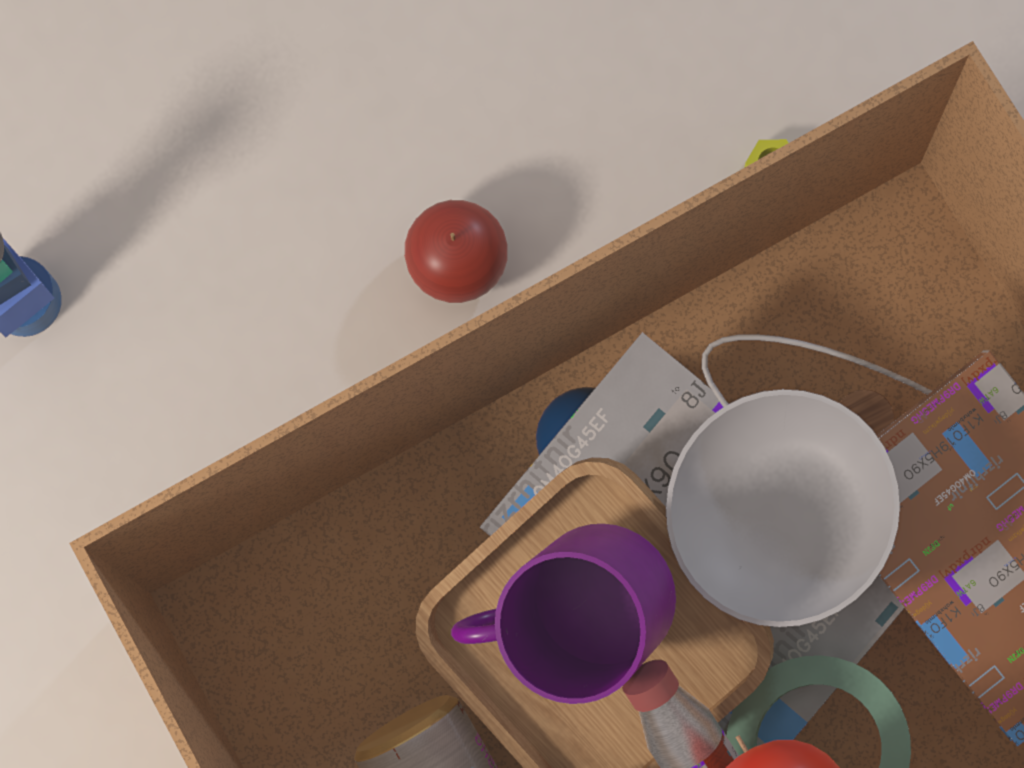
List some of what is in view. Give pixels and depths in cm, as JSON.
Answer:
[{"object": "bottle", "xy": [676, 721], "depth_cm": 140.3}, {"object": "mug", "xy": [580, 614], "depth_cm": 145.4}]

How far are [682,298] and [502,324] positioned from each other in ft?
0.76

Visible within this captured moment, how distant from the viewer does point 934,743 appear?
1.57 meters

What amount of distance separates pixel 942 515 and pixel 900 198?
0.27 m

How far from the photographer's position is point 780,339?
1513 millimetres

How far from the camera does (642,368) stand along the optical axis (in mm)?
1541

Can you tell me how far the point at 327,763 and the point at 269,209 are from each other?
374 mm

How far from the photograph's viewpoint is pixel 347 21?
1.69 meters

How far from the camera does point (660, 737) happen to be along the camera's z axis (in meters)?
1.41

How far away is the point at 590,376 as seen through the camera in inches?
64.16

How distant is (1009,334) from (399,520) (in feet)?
1.38

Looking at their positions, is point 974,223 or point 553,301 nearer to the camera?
point 553,301

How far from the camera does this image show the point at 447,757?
4.899ft

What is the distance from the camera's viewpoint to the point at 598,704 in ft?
4.92

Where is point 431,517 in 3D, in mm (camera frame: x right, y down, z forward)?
(-53, 88, 1614)

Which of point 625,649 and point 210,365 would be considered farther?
point 210,365

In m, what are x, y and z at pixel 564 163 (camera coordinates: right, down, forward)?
(0.036, -0.149, 1.664)
